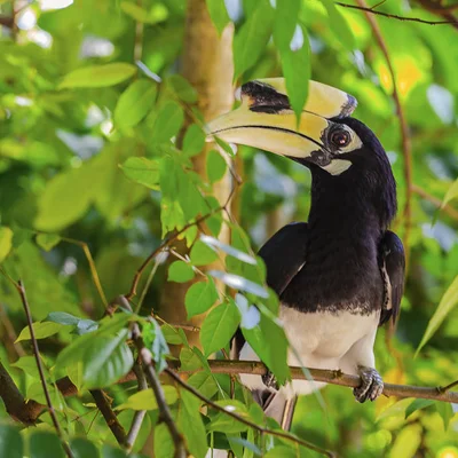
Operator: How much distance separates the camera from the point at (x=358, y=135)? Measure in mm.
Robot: 1335 mm
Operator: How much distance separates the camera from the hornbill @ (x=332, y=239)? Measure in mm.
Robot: 1345 mm
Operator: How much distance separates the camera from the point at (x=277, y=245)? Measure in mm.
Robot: 1344 mm
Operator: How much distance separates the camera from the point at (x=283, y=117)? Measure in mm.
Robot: 1219 mm
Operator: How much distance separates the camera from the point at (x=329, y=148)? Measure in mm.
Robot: 1318 mm
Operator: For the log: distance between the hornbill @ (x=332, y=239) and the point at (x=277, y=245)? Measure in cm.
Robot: 6.0 cm
